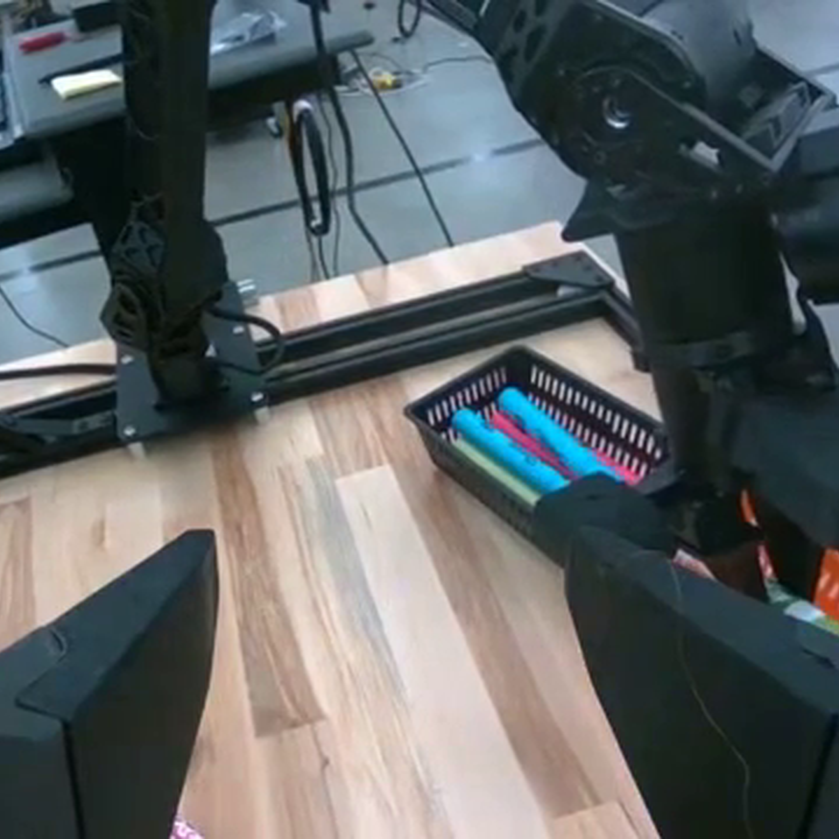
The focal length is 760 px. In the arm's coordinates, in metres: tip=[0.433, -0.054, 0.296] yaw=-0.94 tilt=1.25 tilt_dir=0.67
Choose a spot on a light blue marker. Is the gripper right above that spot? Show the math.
Light blue marker: at (495, 450)
Where the gripper would land: below the picture
Gap right in the picture ≈ 0.076 m
Gap up in the picture ≈ 0.318 m
Picture right, in the arm's axes = (cos(yaw), sin(yaw)) = (cos(-0.94), sin(-0.94)) = (0.590, -0.808)
Picture up, in the arm's axes = (-sin(yaw), cos(yaw)) = (0.808, 0.590)
Move = gap right · picture right + gap up · picture up = 0.076 · (0.590, -0.808) + 0.318 · (0.808, 0.590) = (0.302, 0.126) m
Goal = tip + move = (0.433, -0.054) + (0.302, 0.126) = (0.735, 0.072) m
Length of the move = √(0.302² + 0.126²) = 0.327 m
Lined up (within 0.02 m)? 0.327 ≥ 0.02, so no
